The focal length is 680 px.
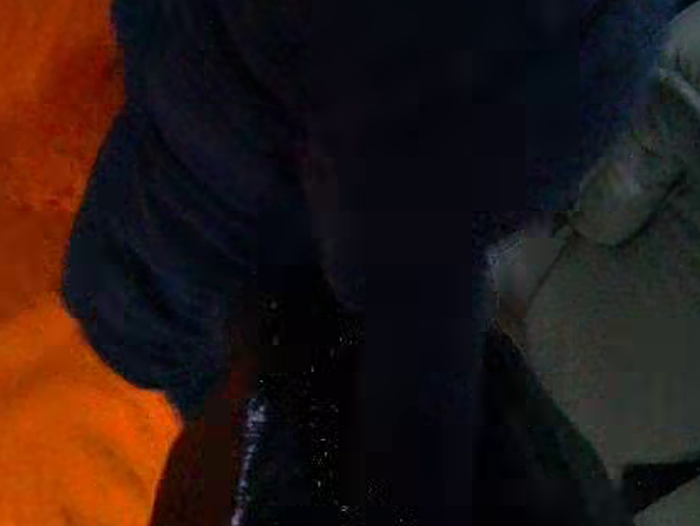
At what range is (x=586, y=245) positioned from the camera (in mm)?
550

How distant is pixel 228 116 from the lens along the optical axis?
0.253 ft

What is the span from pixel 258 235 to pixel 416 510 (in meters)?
0.042

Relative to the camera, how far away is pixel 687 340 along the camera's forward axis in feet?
1.437

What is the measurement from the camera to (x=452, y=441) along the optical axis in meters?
0.061

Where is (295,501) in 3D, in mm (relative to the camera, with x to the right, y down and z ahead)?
(-4, 20, 56)

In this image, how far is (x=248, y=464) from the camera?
58 millimetres

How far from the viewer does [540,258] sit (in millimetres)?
659

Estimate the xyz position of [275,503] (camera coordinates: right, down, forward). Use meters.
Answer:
(-0.006, 0.020, 0.056)

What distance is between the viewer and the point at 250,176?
82mm

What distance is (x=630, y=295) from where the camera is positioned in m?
0.500

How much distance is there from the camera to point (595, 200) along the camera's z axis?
1.631 ft

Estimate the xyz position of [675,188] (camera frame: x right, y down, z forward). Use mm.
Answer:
(190, -43, 407)
